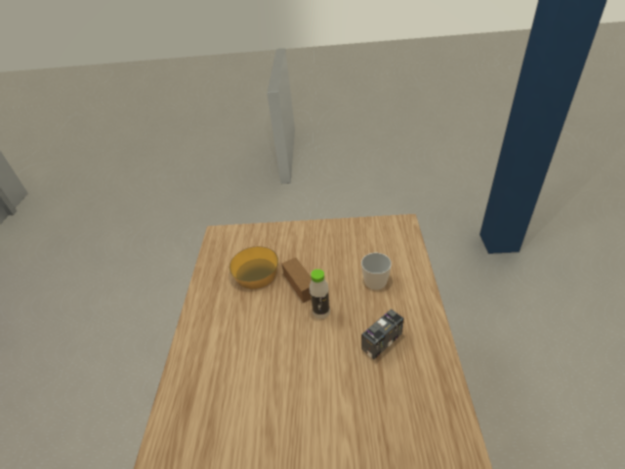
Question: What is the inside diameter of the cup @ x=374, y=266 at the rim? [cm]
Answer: 7.0

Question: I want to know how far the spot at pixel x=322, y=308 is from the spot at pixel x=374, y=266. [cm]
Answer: 19.5

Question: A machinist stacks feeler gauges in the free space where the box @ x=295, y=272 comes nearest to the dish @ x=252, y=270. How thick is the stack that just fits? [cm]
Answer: 1.0

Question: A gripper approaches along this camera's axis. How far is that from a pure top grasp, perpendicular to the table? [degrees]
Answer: 49

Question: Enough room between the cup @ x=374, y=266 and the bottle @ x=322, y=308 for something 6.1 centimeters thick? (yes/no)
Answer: yes

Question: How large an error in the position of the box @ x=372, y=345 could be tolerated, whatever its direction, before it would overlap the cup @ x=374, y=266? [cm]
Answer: 10.0

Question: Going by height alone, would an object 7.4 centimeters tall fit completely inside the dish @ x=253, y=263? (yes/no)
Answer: no

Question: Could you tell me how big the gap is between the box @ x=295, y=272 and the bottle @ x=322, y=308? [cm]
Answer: 2.4

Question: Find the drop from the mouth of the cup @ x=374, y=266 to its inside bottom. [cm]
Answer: 6.5

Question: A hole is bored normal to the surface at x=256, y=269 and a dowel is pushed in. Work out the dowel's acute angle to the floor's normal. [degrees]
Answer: 0

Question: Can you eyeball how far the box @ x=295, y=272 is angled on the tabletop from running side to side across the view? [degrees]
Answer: 61

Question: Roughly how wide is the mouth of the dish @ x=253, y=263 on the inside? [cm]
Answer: 12.8

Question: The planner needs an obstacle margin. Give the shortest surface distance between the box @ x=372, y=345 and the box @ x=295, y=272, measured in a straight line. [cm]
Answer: 18.2

